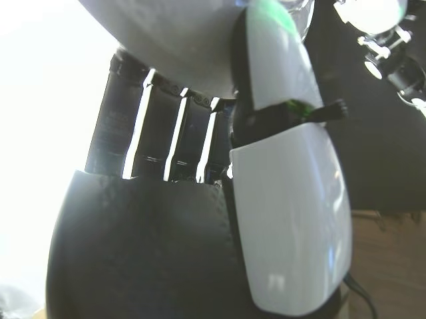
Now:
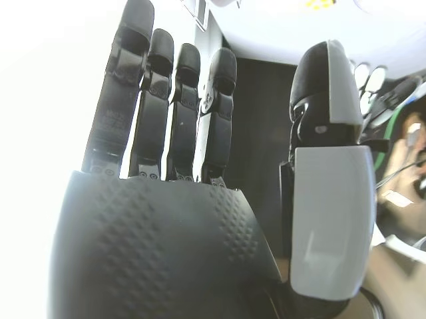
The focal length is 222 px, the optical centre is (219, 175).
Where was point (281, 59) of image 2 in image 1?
out of view
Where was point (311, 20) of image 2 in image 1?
out of view
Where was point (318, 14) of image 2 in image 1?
out of view
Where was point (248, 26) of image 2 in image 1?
out of view
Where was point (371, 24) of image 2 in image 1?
out of view
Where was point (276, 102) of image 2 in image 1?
[323, 31]
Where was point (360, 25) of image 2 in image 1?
out of view
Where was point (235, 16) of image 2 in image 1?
out of view
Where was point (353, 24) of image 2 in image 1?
out of view
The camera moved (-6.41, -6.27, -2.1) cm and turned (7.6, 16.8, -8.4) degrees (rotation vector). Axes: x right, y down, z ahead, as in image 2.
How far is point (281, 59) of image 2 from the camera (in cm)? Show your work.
Match in image 1: out of view, so can't triangulate
Depth by eye ≈ 87.2 cm
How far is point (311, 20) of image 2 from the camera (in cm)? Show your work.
Match in image 1: out of view, so can't triangulate
Depth by eye ≈ 51.2 cm
